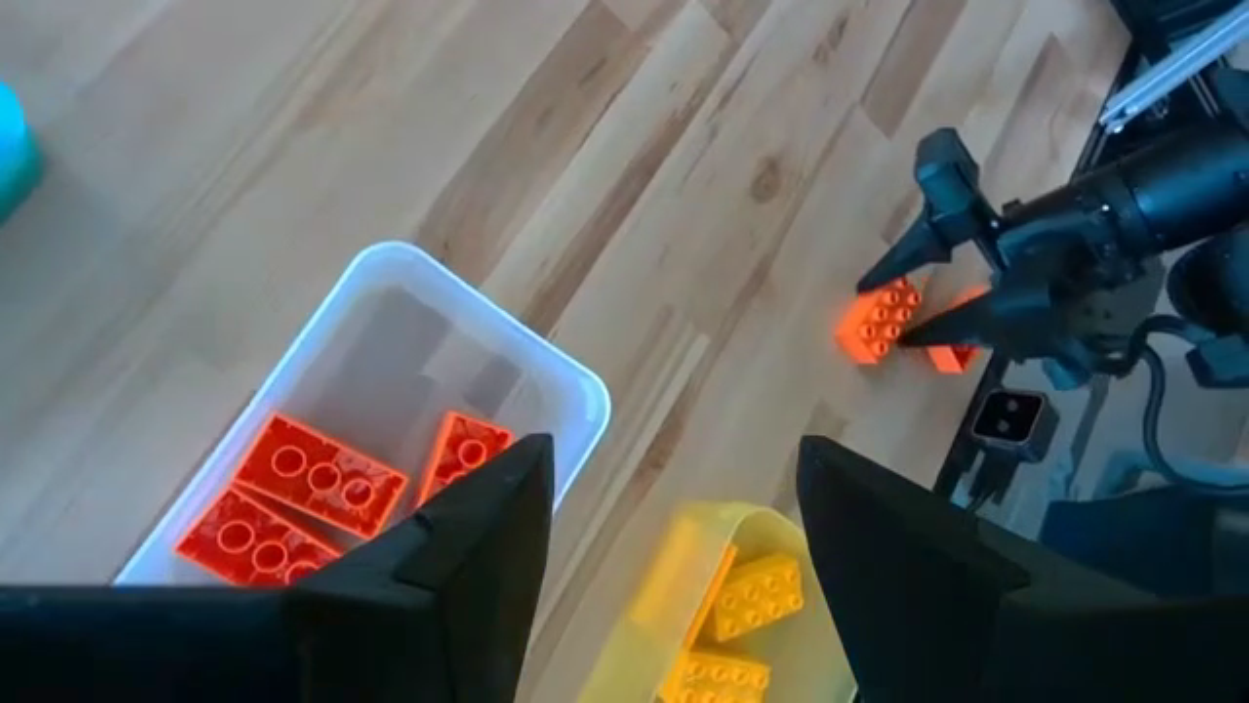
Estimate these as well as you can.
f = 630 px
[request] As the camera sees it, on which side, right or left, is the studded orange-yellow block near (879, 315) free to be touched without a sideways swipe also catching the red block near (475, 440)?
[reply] right
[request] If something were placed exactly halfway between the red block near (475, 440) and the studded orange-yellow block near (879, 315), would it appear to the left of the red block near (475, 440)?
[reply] no
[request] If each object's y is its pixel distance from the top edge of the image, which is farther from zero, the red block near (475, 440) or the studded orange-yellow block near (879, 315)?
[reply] the red block
